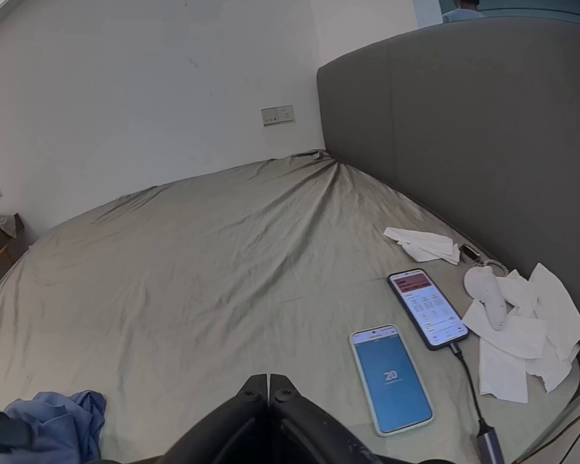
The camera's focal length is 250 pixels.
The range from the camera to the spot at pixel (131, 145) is 117.7 cm.
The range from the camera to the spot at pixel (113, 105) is 104.7 cm.
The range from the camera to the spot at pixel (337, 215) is 65.2 cm.
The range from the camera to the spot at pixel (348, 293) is 39.6 cm.
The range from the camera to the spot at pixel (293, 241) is 55.7 cm.
